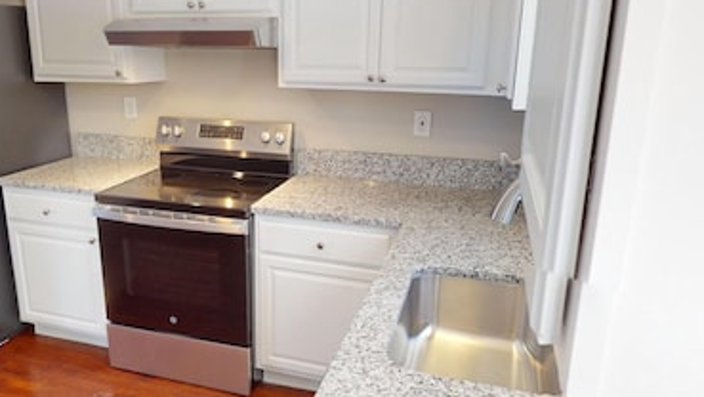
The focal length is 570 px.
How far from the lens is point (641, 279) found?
13.0 inches

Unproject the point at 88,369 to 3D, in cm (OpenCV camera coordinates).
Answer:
(-126, 81, 258)

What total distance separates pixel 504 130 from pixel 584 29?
89.3 inches

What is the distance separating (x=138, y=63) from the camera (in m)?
2.63

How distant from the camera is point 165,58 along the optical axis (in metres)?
2.80

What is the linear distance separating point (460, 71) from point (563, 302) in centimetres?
199

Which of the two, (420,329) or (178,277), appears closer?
(420,329)

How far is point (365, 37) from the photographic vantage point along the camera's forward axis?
2290 mm

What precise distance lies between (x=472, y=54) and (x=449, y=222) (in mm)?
655

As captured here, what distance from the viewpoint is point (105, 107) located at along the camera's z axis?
2.96m

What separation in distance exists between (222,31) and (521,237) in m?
1.40

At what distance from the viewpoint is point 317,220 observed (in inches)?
87.0

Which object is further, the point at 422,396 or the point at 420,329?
the point at 420,329

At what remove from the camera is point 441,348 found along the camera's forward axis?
1.52m

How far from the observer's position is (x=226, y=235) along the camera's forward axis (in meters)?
2.27

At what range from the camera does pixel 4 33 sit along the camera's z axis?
2543 millimetres

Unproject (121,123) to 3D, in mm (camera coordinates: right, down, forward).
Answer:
(-1262, -411, 2967)

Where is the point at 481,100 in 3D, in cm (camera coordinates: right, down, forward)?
(54, -42, 250)

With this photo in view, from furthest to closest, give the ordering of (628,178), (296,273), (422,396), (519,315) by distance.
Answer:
(296,273) → (519,315) → (422,396) → (628,178)

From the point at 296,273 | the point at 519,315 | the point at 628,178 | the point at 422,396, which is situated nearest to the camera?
the point at 628,178

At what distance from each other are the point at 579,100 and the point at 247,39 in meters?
2.12

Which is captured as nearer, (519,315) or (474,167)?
(519,315)

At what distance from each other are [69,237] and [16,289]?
531mm
